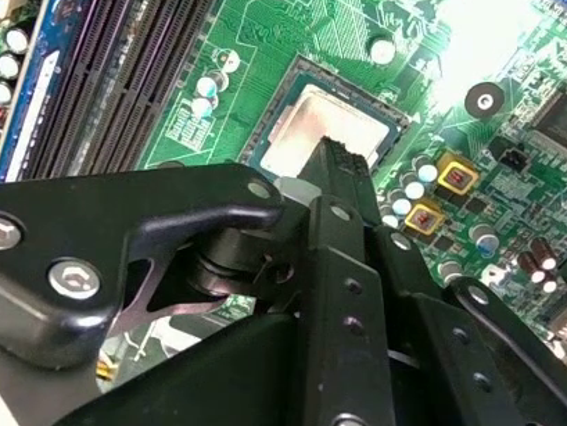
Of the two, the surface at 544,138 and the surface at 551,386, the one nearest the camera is the surface at 551,386.
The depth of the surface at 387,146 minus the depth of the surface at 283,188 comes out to 4.6 cm.
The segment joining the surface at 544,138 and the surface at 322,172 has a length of 8.2 cm.
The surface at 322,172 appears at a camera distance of 14.9 cm.
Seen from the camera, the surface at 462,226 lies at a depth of 19.8 cm.
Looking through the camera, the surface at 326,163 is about 15.1 cm away.
